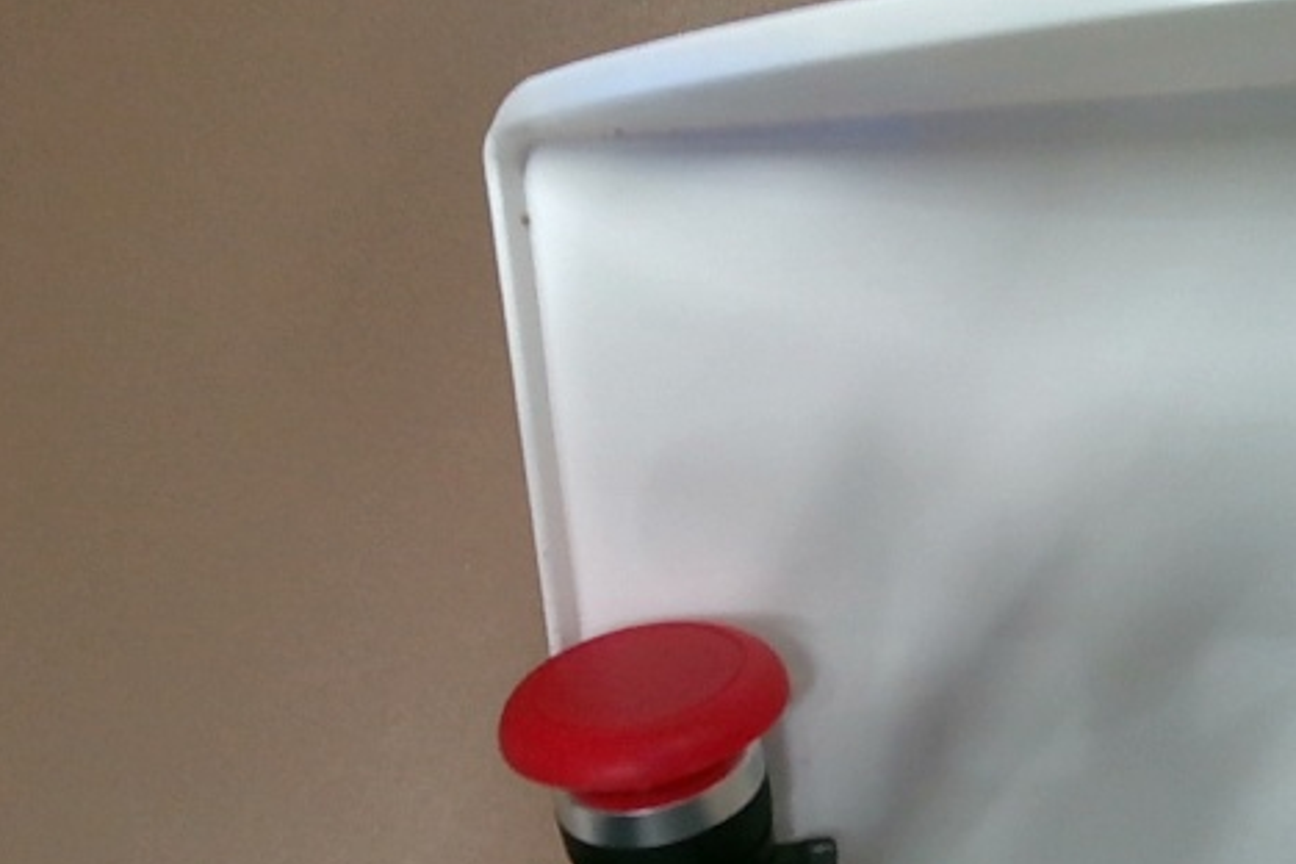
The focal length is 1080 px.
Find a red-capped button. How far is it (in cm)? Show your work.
Pixel: (638, 715)
Endpoints: (505, 752), (787, 682)
Span in pixels = √((787 − 505)² + (752 − 682)²) = 291 px
True span ≈ 3.9 cm
Distance = focal length × true span ÷ span in pixels = 1080 × 3.9 ÷ 291 = 14.5 cm
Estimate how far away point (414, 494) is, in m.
0.313
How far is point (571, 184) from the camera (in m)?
0.164
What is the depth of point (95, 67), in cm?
28.4
